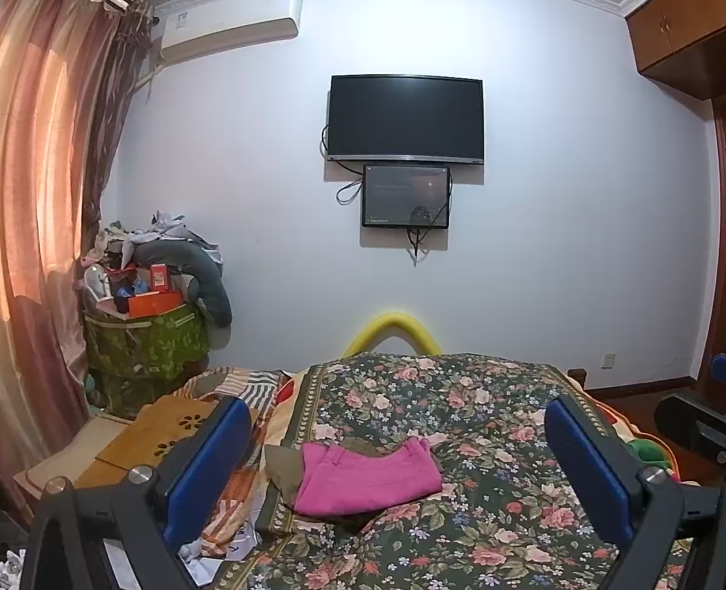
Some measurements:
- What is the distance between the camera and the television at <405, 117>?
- 1.49 meters
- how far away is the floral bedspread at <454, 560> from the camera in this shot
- 0.35 meters
